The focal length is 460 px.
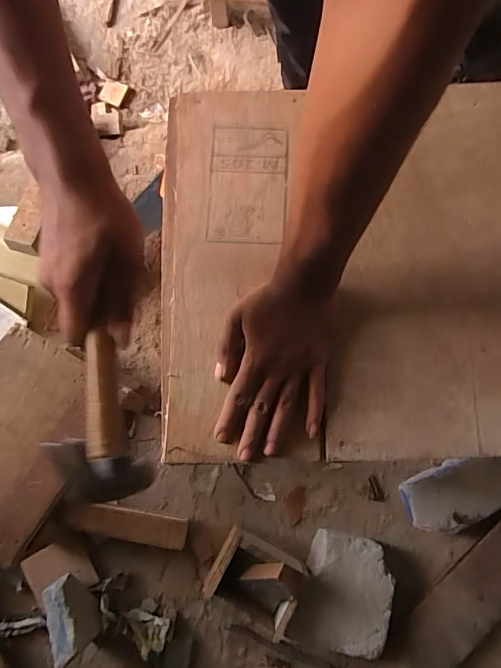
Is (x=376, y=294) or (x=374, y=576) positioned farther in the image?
(x=374, y=576)

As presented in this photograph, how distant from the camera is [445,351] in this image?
436mm

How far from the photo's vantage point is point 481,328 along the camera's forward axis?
437 mm

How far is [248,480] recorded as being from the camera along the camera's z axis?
0.919 m

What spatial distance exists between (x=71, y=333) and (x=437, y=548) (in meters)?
0.852

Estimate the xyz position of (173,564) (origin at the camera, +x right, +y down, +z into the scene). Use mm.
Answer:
(-156, 469, 904)

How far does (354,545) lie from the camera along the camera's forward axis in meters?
0.832

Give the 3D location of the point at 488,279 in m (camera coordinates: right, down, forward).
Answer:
(0.234, -0.053, 0.447)

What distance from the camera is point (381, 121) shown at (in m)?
0.229

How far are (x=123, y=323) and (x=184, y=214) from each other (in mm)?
179

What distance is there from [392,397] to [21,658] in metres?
0.925

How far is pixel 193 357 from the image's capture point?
1.453 feet

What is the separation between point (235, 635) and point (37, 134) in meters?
0.900

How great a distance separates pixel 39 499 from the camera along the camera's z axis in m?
0.697

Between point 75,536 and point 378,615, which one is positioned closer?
point 378,615

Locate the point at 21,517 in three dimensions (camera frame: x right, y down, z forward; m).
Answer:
(-0.349, 0.281, 0.686)

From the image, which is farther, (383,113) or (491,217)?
(491,217)

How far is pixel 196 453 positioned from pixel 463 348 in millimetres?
275

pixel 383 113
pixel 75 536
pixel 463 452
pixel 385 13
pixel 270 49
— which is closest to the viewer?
pixel 385 13

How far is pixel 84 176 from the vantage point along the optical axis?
31.9cm

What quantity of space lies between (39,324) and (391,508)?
0.805 m

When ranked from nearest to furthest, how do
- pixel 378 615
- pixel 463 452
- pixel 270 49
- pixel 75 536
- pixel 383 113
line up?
pixel 383 113, pixel 463 452, pixel 378 615, pixel 75 536, pixel 270 49

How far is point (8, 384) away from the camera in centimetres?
72.7
